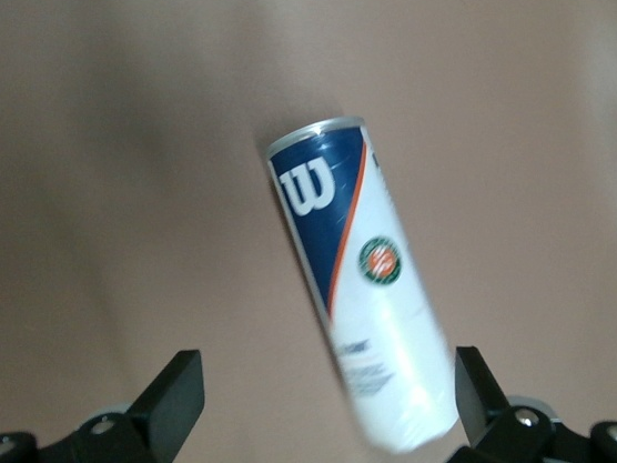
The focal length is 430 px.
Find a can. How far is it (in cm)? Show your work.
Position in the image: (395, 360)
Edges: (307, 127), (425, 442)
Span in the image = sqrt((425 - 307)**2 + (442 - 127)**2) = 336 px
True span ~ 20.8 cm
Depth = focal length * true span / span in the image = 430 * 20.8 / 336 = 26.6 cm
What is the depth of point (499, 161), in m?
0.36
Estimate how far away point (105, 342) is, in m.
0.28
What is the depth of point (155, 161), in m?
0.29
